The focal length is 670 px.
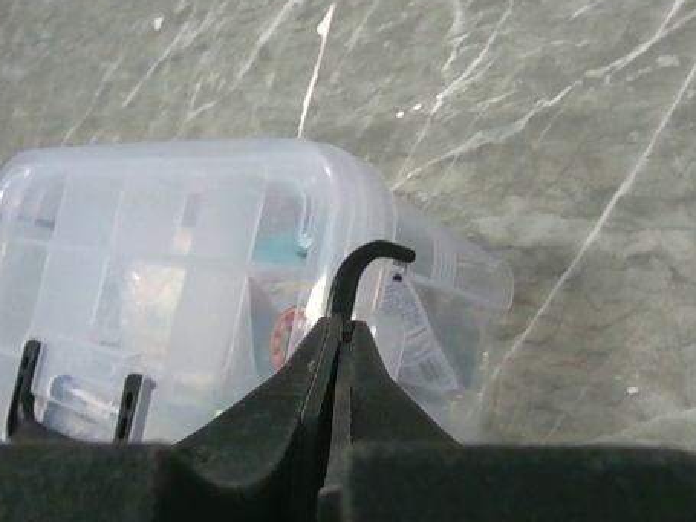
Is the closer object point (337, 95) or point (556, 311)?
point (556, 311)

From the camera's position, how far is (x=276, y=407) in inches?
3.64

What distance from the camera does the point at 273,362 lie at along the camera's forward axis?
198 millimetres

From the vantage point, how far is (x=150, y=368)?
0.740 feet

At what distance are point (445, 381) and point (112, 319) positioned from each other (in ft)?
0.459

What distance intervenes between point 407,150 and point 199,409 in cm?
18.3

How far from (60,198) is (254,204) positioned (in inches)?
4.64

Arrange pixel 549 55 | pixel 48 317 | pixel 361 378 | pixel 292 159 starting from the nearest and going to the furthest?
pixel 361 378 → pixel 292 159 → pixel 48 317 → pixel 549 55

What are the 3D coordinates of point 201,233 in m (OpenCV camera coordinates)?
(-0.048, -0.009, 0.220)

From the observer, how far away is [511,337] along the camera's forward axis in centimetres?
28.7

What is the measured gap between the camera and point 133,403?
220 millimetres

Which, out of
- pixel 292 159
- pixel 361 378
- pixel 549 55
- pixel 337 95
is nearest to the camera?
pixel 361 378

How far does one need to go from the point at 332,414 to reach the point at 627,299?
0.202 meters

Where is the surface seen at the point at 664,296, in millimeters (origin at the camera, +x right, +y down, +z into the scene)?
(123, 14, 253)

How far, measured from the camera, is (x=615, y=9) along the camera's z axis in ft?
0.952

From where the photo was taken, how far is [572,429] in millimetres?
264

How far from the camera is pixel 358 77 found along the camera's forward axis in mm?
374

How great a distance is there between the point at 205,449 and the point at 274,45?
1.248 feet

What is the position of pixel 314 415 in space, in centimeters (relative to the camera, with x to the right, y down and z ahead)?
(-0.4, 2.1, 9.0)

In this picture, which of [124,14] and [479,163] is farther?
[124,14]

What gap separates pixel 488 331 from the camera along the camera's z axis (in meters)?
0.294

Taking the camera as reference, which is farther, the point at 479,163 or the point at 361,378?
the point at 479,163

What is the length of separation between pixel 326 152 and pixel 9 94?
563mm
